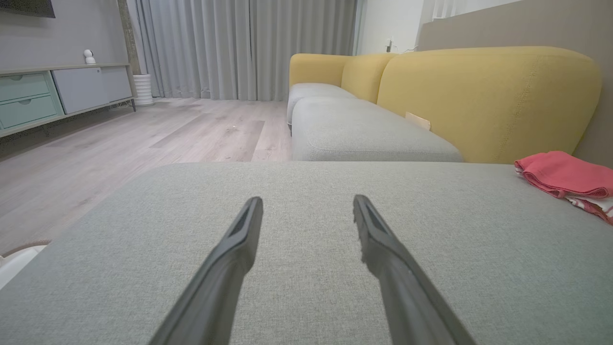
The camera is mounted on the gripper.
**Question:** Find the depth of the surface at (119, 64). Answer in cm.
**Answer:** 228.8 cm

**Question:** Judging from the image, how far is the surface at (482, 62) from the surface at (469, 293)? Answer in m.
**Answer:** 0.887 m

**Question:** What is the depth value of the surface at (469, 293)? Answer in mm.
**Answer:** 234 mm

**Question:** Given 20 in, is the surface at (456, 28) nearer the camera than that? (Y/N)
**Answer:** N

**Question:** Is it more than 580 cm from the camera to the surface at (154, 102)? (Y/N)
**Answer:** N

